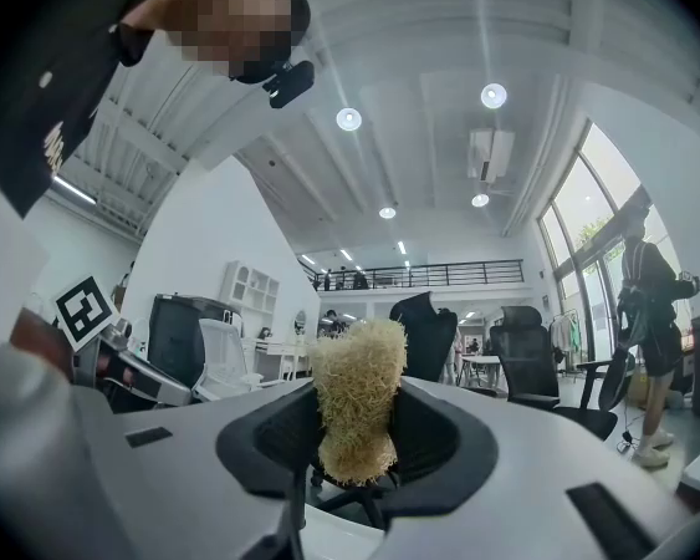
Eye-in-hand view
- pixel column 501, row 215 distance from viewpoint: 518.7 cm
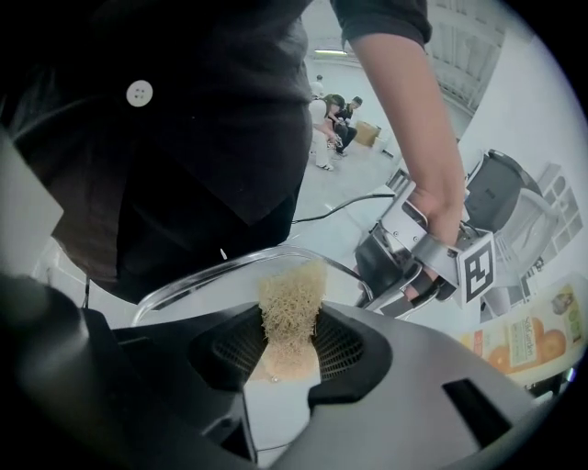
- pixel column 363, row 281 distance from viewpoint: 16.1 cm
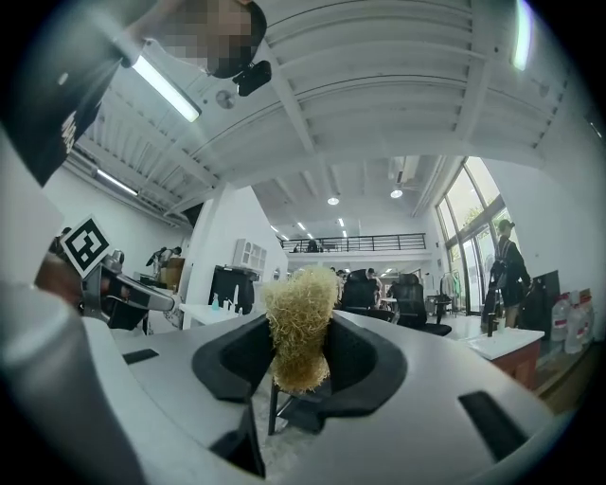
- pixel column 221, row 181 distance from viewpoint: 224.1 cm
